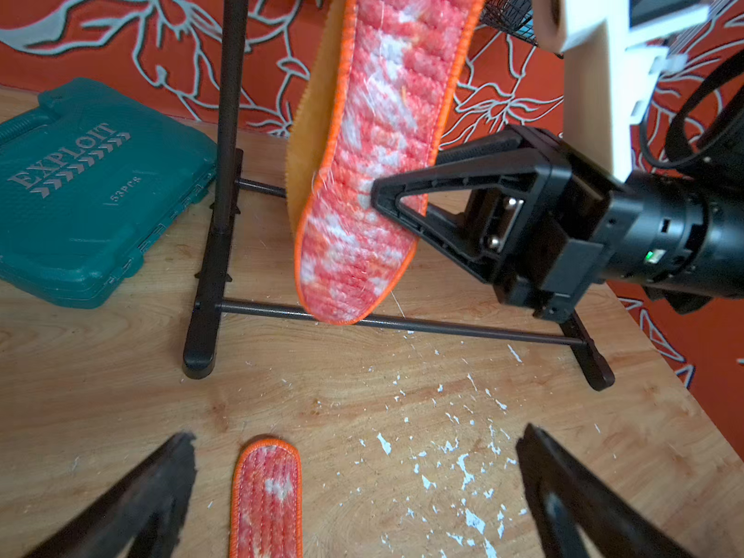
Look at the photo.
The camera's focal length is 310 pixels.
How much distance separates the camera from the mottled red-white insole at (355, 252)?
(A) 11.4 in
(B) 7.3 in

(B) 7.3 in

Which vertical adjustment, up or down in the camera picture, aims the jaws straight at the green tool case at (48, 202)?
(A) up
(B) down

(A) up

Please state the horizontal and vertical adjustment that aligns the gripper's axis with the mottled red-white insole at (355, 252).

right 0.2 in and up 0.5 in

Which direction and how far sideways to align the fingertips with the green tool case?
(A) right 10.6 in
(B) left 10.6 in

(B) left 10.6 in

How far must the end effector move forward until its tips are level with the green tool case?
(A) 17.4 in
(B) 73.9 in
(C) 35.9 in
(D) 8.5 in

(D) 8.5 in

